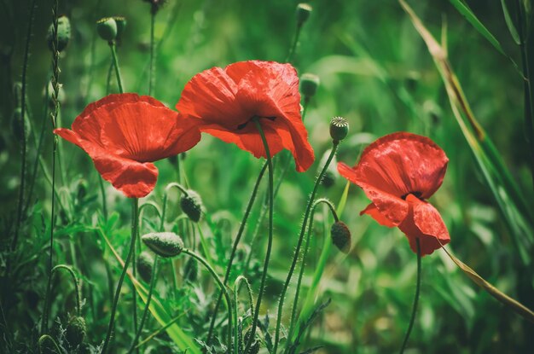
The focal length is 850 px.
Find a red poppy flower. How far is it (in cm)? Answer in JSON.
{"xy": [130, 138], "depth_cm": 41.0}
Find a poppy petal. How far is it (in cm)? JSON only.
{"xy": [403, 165], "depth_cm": 43.4}
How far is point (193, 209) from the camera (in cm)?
44.7
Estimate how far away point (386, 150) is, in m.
0.43
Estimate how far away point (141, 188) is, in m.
0.38
